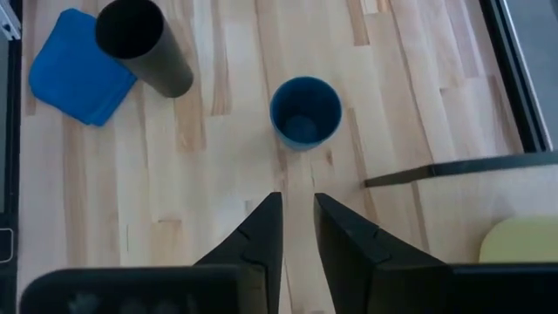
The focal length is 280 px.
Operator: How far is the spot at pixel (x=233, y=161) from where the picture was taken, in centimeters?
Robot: 40.7 centimeters
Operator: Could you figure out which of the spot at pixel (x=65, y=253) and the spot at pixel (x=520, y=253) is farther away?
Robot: the spot at pixel (x=65, y=253)
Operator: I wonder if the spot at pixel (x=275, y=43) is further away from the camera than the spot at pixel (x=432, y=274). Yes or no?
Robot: yes
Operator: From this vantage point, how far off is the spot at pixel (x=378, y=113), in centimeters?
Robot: 41.6 centimeters
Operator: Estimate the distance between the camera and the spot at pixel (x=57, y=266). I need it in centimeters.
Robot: 38.5 centimeters
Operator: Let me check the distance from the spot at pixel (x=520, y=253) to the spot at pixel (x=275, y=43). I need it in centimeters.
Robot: 38.4 centimeters
